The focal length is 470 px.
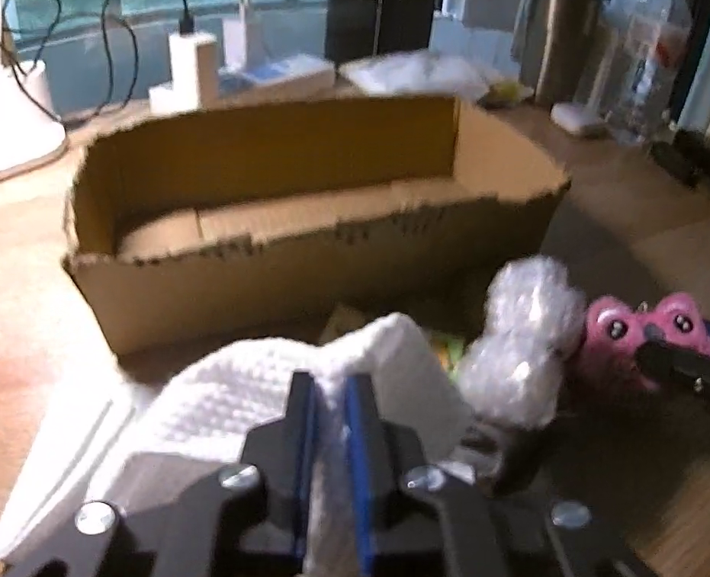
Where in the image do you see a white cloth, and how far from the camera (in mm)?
(242, 395), 136 mm

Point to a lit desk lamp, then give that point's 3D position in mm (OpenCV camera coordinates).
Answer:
(11, 131), at (-302, -138, 314)

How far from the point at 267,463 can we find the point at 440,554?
3.6cm

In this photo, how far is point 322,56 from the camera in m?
0.610

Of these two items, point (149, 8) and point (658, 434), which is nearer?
point (658, 434)

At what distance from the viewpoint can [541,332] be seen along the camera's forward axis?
169 mm

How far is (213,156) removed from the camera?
0.281 metres

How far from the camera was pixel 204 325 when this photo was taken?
21.4cm

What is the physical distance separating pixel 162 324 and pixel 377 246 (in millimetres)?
105

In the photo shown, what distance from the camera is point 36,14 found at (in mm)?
326

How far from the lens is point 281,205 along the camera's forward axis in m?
0.306

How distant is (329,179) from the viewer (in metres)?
0.320

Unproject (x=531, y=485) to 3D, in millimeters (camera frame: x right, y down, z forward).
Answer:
(73, 81, 169)

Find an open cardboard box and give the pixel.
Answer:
[316, 222]

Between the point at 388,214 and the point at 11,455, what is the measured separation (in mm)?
206

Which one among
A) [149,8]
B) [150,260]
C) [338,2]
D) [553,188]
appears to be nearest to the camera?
[150,260]

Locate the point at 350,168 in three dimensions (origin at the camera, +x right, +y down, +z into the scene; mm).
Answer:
(-3, -85, 321)

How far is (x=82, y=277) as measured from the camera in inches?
6.47

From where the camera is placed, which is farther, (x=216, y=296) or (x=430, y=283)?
(x=430, y=283)

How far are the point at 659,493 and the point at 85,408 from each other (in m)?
0.279
